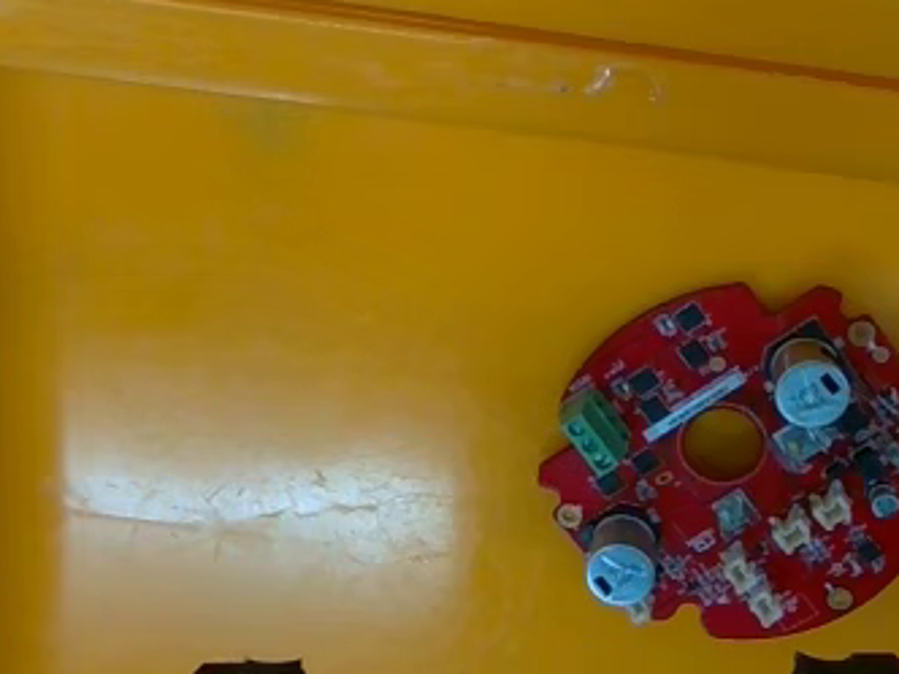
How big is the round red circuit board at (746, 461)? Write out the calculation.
Real size ≈ 9.1 cm
Edges: (639, 318), (855, 606)
Apparent size = √((855 − 639)² + (606 − 318)²) = 360 px
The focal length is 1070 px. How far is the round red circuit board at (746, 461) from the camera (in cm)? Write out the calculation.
Distance = focal length × real size / apparent size = 1070 × 9.1 / 360 = 27.0 cm
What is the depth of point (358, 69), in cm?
16.7
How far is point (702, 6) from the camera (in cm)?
16.2
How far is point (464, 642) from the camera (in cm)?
28.7
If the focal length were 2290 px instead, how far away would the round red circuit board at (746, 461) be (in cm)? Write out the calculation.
Distance = focal length × real size / apparent size = 2290 × 9.1 / 360 = 57.9 cm
